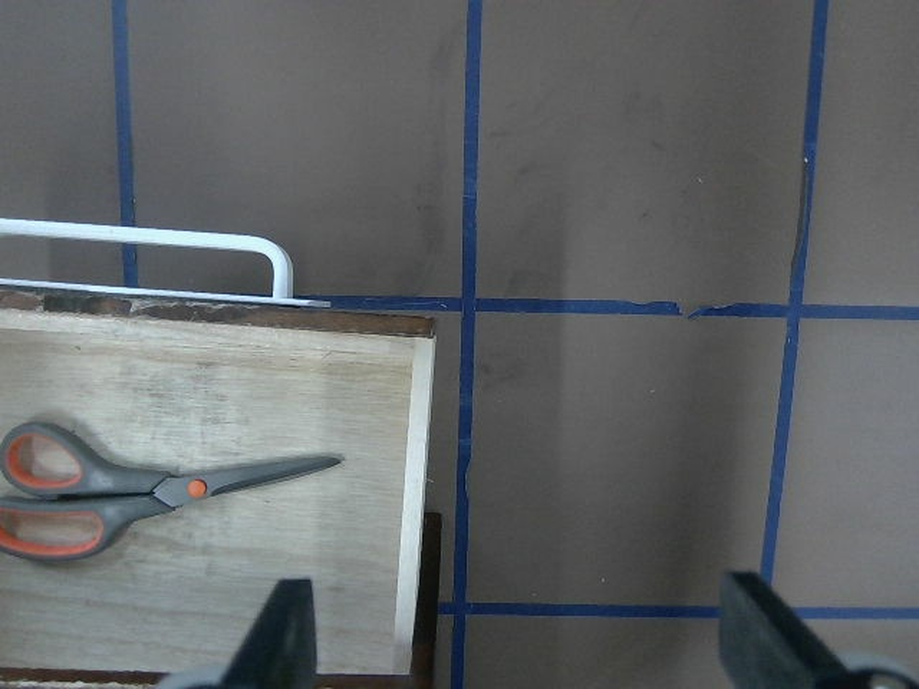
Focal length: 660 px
- left/right shift for the scissors: Left 21.5 cm
- shift to point the fingers at the white bar handle: Left 23.2 cm, up 10.1 cm
- the scissors forward separation from the gripper tips along the gripper's pointing direction: 20.1 cm
